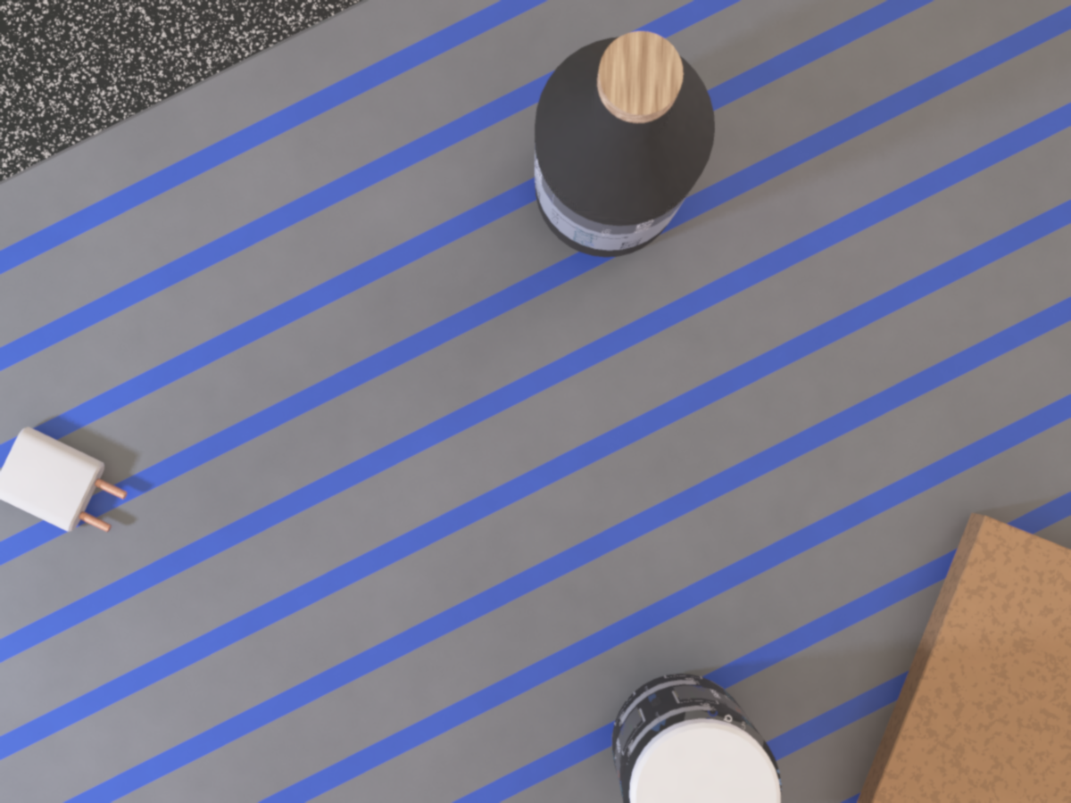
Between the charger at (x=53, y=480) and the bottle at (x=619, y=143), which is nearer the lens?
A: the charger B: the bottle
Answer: B
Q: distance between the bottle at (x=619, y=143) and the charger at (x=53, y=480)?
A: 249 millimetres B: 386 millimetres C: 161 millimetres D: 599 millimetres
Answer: B
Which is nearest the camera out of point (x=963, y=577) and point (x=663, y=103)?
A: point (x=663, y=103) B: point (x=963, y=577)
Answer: A
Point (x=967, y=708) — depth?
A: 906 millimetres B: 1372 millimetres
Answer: A
